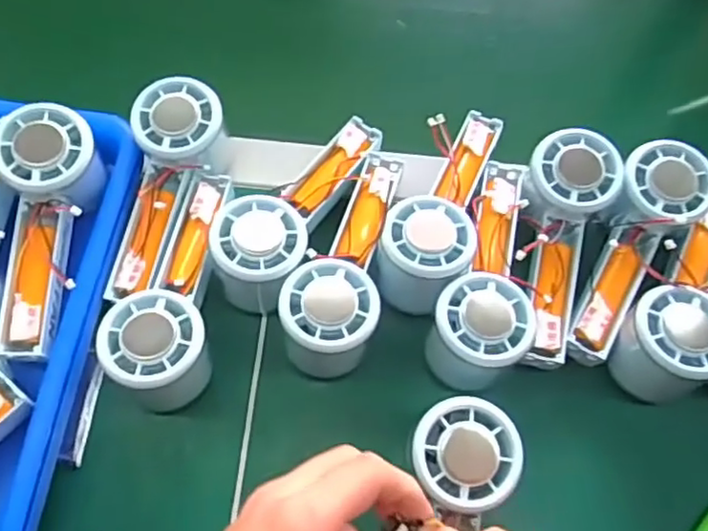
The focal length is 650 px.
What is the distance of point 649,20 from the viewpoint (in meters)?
0.769

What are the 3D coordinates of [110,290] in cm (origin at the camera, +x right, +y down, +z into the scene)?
(-15.1, 1.6, 40.5)

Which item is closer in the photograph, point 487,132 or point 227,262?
point 227,262

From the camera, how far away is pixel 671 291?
0.388 meters

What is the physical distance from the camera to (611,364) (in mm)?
419

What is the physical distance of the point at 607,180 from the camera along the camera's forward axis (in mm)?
417

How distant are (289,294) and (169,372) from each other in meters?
0.079

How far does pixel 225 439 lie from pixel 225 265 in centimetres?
11.0

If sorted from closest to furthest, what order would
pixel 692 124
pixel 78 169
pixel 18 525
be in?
pixel 18 525 → pixel 78 169 → pixel 692 124

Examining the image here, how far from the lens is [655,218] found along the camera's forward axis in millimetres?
414

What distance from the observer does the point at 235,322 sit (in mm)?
431

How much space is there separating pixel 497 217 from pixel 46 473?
31.0 centimetres

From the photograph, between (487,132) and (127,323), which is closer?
(127,323)

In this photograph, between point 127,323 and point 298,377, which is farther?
point 298,377

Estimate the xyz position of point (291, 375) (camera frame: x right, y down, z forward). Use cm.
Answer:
(-4.0, 7.1, 41.9)

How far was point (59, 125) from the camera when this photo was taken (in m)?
0.396

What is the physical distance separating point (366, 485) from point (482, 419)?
0.308ft

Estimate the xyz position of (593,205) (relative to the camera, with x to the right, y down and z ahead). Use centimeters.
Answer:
(15.2, -3.8, 41.3)

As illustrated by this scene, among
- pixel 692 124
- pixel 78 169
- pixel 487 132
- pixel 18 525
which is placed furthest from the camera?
pixel 692 124

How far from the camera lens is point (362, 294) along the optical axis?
381mm

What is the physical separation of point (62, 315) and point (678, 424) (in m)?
0.386

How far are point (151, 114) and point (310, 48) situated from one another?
77.7 centimetres

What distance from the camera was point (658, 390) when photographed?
0.404 meters
